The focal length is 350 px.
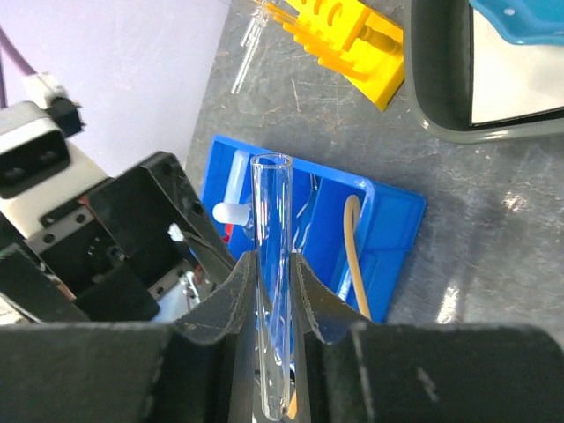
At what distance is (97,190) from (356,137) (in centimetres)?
29.7

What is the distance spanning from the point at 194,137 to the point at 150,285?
663 millimetres

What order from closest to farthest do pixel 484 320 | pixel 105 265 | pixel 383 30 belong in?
1. pixel 105 265
2. pixel 484 320
3. pixel 383 30

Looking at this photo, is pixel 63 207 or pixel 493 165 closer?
pixel 63 207

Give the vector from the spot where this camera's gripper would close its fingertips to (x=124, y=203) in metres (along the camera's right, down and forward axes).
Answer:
(-0.098, -0.027, 0.071)

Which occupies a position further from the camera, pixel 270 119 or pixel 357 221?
pixel 270 119

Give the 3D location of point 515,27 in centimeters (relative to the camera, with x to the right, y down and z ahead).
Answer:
(15.8, -12.5, 23.0)

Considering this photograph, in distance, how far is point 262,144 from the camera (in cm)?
58.6

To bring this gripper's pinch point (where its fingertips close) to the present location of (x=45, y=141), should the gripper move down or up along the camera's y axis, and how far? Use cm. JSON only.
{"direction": "up", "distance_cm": 5.8}

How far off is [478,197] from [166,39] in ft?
2.489

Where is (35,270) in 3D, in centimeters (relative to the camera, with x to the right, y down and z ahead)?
(-13.1, 3.1, 18.2)

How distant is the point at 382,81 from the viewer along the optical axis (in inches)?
14.46

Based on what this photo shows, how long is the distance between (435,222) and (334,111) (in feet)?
0.668

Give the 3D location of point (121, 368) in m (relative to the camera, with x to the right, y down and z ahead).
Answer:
(-0.014, 0.014, 0.031)

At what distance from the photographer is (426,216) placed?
0.329m

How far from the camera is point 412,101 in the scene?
0.919 feet

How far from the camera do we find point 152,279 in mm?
250

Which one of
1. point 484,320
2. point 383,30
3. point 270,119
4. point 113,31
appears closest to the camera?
point 484,320

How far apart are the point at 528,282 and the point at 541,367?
28.1 centimetres

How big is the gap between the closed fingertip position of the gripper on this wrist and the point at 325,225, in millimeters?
237

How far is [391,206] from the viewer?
0.984 ft

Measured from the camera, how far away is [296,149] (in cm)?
50.7

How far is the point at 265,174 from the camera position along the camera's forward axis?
120 mm

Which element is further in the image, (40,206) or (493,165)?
(493,165)

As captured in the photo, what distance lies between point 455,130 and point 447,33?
107 mm

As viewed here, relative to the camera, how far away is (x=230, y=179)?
0.538 m

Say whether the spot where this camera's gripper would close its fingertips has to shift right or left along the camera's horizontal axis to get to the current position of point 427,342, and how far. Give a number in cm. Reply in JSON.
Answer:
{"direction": "right", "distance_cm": 1.6}
